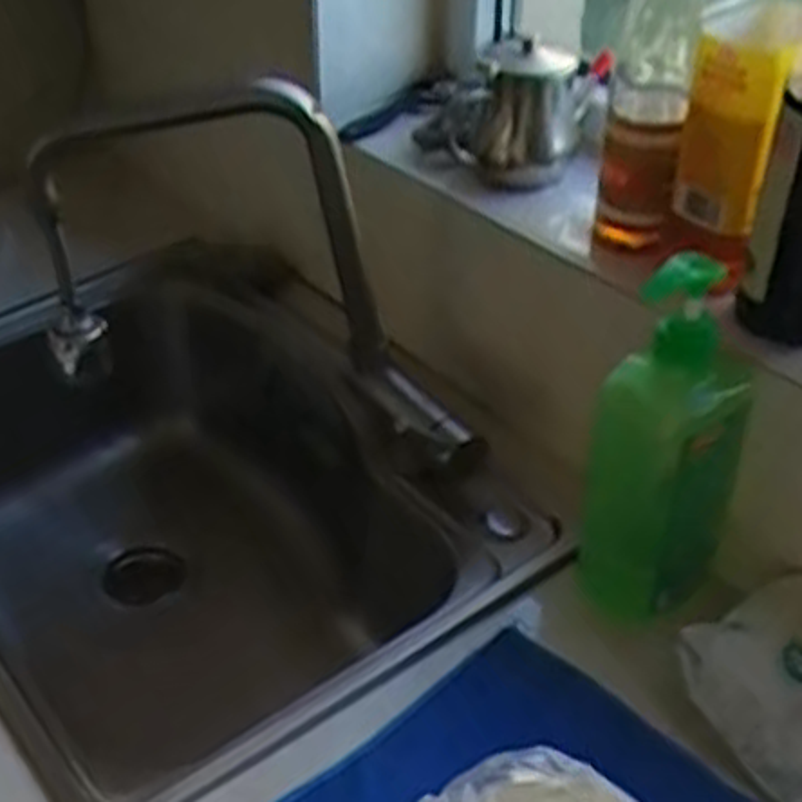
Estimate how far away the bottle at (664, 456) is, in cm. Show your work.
Endpoints: (706, 255), (626, 616)
Real size ≈ 23.8 cm
Apparent size = √((706 − 626)² + (616 − 255)²) = 370 px
Focal length ≈ 1130 px
Distance from the camera = focal length × real size ÷ apparent size = 1130 × 23.8 ÷ 370 = 72.7 cm
